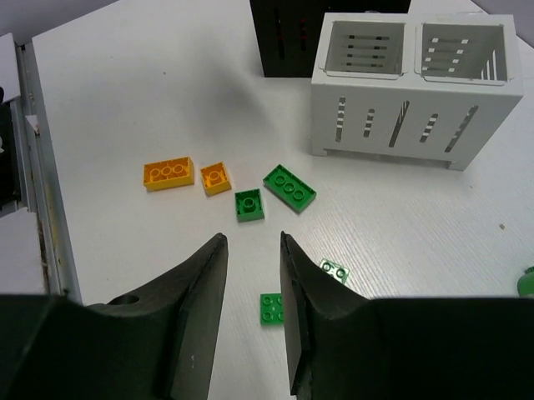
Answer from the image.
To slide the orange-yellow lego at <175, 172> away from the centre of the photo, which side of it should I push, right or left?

right

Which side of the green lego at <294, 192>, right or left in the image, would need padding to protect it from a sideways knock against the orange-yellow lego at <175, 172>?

left

